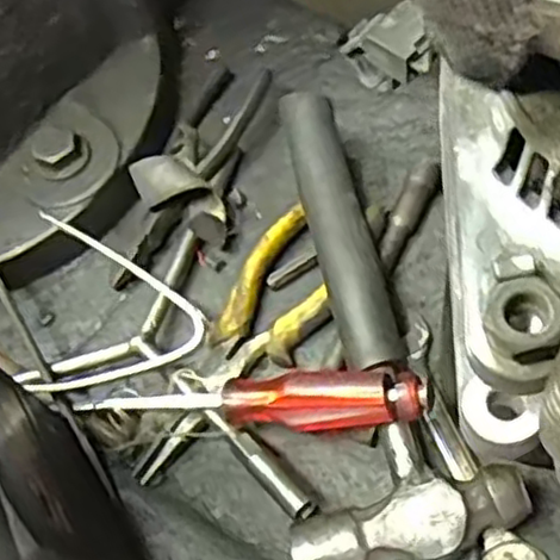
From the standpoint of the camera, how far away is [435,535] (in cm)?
32.6

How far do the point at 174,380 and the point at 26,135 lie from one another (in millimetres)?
172

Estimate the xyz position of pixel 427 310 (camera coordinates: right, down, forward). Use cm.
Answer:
(7.8, 1.6, 41.7)

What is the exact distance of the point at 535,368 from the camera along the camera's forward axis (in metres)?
0.188

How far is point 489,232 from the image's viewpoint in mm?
208

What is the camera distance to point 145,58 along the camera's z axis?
0.496 m

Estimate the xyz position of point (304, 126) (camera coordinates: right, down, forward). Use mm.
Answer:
(14, -77, 422)

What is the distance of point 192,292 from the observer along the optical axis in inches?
17.70

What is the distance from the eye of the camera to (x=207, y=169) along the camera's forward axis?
46.5 cm

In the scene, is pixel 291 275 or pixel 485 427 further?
pixel 291 275

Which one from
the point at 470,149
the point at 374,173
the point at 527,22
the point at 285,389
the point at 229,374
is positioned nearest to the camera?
the point at 527,22

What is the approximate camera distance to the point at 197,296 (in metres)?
0.450

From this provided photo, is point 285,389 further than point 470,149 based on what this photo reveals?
Yes

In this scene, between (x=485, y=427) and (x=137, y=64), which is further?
(x=137, y=64)

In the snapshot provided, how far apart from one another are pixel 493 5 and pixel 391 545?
0.238 m

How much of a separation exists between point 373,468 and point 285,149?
205 mm

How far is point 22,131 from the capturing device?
18.65 inches

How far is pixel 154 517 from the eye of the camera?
38.5cm

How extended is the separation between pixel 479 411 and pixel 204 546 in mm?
189

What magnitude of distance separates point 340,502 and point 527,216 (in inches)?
8.42

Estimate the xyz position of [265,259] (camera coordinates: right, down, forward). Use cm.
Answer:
(-0.7, -1.0, 43.2)

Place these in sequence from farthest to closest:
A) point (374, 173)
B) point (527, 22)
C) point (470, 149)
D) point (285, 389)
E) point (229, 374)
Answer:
point (374, 173), point (229, 374), point (285, 389), point (470, 149), point (527, 22)

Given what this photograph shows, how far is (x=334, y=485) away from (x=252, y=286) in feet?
0.367
